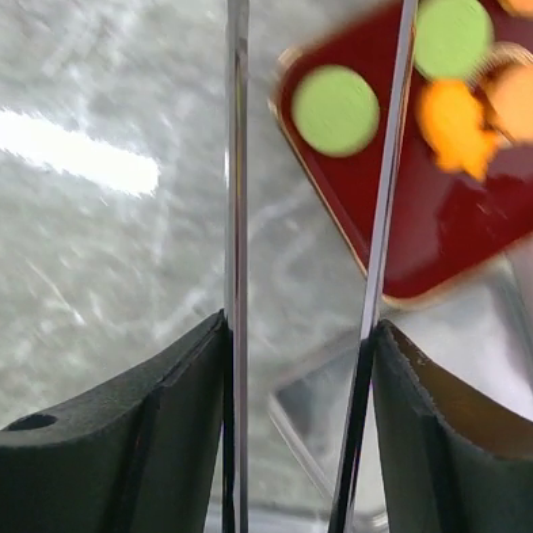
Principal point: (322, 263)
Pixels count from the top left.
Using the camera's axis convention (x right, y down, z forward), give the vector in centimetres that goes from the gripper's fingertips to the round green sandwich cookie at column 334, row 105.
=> (1.2, -10.2, 13.2)
